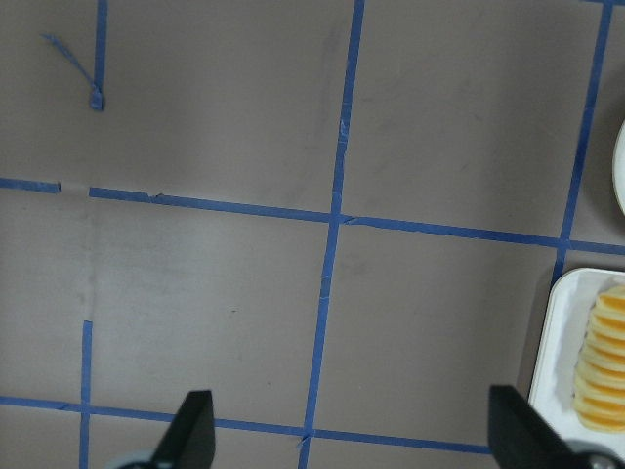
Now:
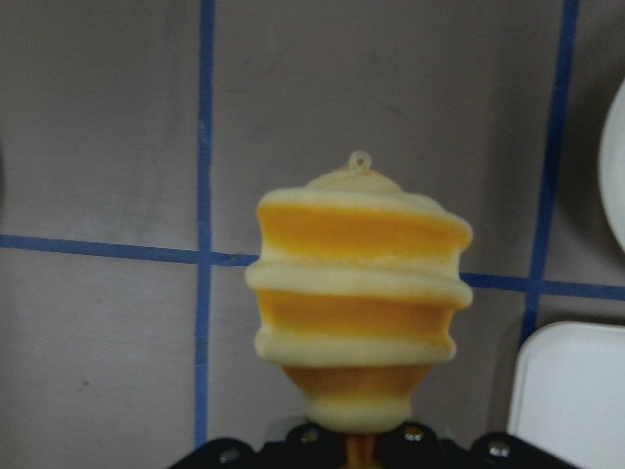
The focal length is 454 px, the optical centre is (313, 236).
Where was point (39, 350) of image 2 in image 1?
[200, 285]
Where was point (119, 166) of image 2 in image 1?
[278, 150]
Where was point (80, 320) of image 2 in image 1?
[235, 263]
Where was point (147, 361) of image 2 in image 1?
[284, 294]
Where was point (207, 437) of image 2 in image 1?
[323, 352]
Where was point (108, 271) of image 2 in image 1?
[261, 226]
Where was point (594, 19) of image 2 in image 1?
[612, 66]
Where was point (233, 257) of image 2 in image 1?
[356, 218]
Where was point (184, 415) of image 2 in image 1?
[307, 335]
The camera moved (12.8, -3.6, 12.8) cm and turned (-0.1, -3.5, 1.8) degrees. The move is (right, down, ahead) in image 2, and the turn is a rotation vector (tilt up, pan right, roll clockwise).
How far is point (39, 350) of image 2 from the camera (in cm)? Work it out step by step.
In image 1: (200, 285)
Lens distortion: small
Without the rotation = (200, 285) rotated by (0.1, 3.5, -1.8) degrees = (231, 287)
Parallax in x = 231 - 39 = 192 px
Pixels from centre = 231 - 313 = -82 px
Depth = (focal length · move right - pixels from centre · move ahead) / parallax = (454 · 12.8 - (-82) · 12.8) / 192 = (5811.2 - (-1049.6)) / 192 = 6860.8 / 192 = 35.7 cm
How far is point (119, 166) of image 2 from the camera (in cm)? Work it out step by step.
In image 1: (278, 150)
Lens distortion: small
Without the rotation = (278, 150) rotated by (0.1, 3.5, -1.8) degrees = (303, 150)
Parallax in x = 303 - 119 = 184 px
Pixels from centre = 303 - 313 = -10 px
Depth = (focal length · move right - pixels from centre · move ahead) / parallax = (454 · 12.8 - (-10) · 12.8) / 184 = (5811.2 - (-128)) / 184 = 5939.2 / 184 = 32.3 cm
